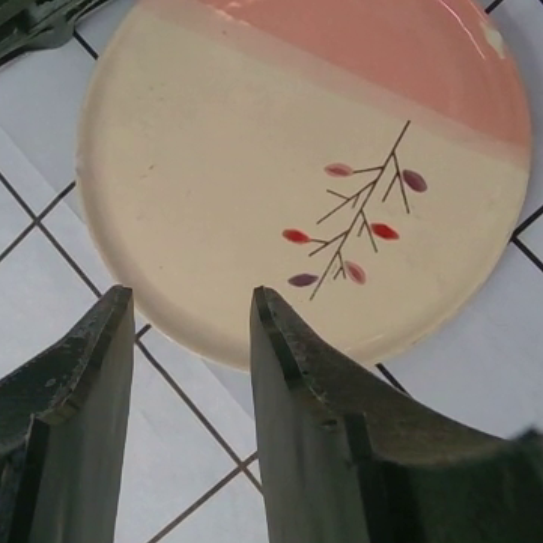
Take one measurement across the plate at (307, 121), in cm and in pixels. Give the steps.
Actual size ≈ 20.9 cm
Edges: (79, 159), (530, 137)
Apparent size = √((530 − 79)² + (159 − 137)²) = 452 px
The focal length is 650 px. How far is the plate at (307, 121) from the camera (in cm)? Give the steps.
Distance = focal length × actual size / apparent size = 650 × 20.9 / 452 = 30.1 cm
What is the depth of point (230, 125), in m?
0.315
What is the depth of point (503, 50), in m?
0.280
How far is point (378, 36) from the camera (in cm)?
29.8
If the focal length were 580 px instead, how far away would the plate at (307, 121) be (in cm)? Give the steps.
Distance = focal length × actual size / apparent size = 580 × 20.9 / 452 = 26.8 cm
